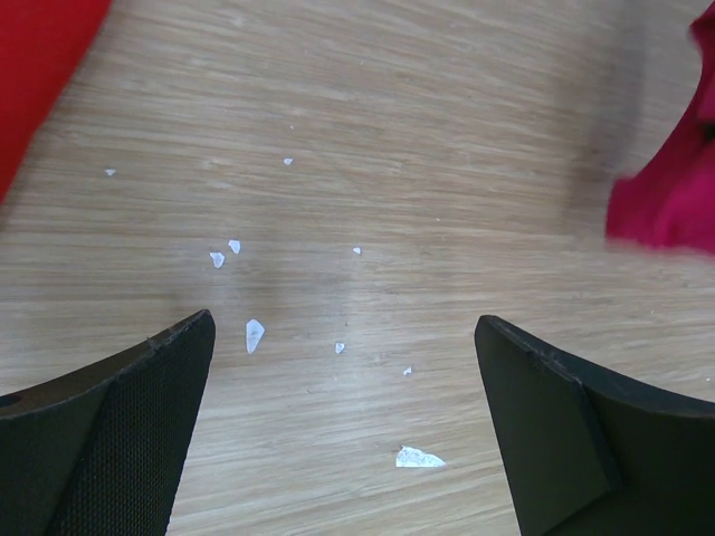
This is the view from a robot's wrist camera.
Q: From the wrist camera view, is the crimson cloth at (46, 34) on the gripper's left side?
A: Yes.
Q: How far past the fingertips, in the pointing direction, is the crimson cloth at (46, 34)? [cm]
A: 9.4
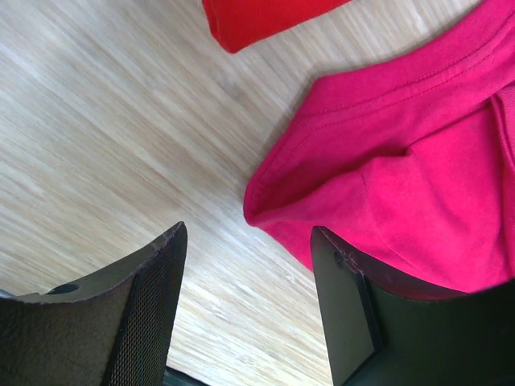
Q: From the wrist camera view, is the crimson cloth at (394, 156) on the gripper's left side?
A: No.
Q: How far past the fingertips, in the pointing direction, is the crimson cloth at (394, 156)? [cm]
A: 4.3
